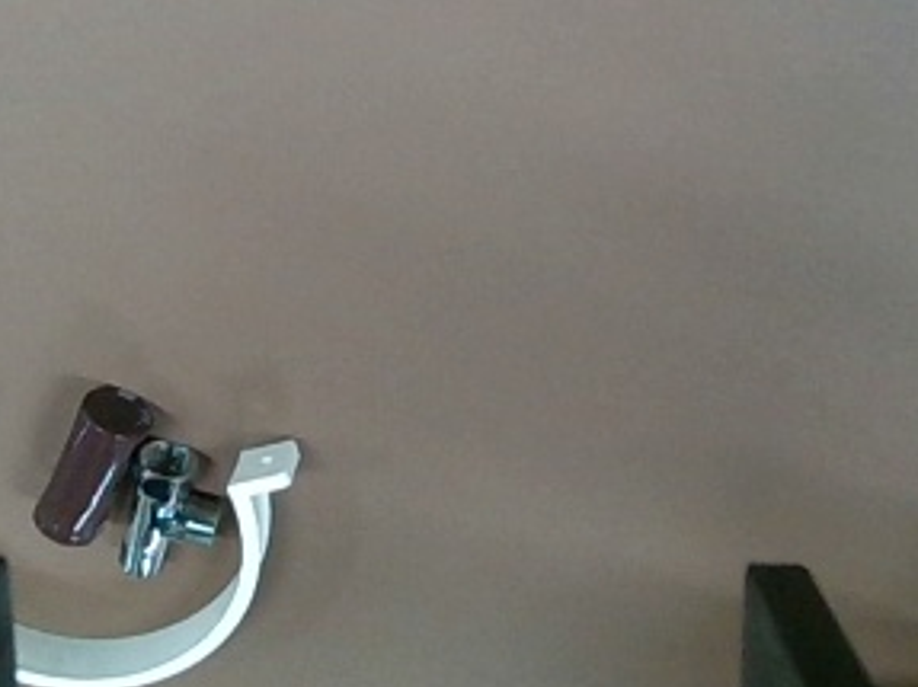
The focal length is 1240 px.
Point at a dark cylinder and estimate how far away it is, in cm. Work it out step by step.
Location: (87, 461)
Edges: (64, 543), (130, 391)
Apparent size = sqrt((130 - 64)^2 + (543 - 391)^2) = 166 px
Physical size ≈ 6.7 cm
Depth = focal length * physical size / apparent size = 1240 * 6.7 / 166 = 50.0 cm
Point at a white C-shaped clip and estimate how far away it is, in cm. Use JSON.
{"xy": [142, 647], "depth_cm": 54.6}
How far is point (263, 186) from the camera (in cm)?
47.4
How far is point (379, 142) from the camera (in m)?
0.47
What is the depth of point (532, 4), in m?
0.45
